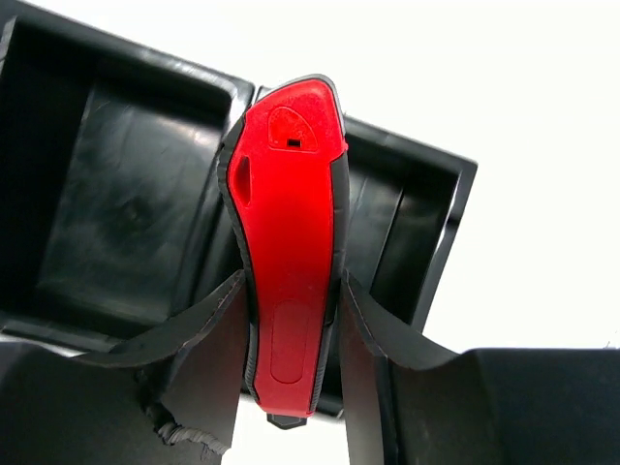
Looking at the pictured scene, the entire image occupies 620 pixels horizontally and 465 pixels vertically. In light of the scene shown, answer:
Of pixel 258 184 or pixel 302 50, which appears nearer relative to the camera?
pixel 258 184

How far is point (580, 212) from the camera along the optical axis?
0.951ft

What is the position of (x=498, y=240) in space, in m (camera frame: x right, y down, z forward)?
(0.142, 0.002, 0.285)

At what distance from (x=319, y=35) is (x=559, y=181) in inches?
8.22

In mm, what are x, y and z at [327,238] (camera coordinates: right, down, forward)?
(5, 0, 118)

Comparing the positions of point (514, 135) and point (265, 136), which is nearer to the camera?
point (265, 136)

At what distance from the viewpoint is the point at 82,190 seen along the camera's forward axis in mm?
249

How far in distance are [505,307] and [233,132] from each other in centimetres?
26.3

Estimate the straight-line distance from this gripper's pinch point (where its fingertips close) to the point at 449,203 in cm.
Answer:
9.8

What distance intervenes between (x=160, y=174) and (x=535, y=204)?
27.4cm

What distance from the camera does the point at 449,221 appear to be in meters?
0.197

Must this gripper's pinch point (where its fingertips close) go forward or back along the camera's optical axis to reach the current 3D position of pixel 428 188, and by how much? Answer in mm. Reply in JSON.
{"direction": "forward", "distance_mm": 73}

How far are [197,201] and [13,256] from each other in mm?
110

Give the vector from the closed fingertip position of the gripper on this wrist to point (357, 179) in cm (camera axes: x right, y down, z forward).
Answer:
(3.9, -5.7, 11.6)

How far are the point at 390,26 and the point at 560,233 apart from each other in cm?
20.1

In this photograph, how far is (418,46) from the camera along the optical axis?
266mm

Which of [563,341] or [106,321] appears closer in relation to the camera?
[106,321]

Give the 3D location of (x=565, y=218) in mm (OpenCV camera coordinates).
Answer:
(196, -15, 289)

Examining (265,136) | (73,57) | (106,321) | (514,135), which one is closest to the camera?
(265,136)

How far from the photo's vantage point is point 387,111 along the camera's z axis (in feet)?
0.877

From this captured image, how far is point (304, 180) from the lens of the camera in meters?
0.110

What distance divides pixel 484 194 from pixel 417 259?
105 millimetres

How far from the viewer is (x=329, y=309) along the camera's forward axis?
0.335 feet

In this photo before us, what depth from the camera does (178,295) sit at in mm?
185

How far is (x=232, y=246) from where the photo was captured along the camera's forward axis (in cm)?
18.6

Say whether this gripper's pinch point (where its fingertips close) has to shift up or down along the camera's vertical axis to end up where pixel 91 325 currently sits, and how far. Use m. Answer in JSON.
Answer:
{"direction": "down", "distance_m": 0.037}

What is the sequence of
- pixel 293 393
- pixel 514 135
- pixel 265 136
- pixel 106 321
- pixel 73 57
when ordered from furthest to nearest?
pixel 514 135 → pixel 106 321 → pixel 73 57 → pixel 293 393 → pixel 265 136
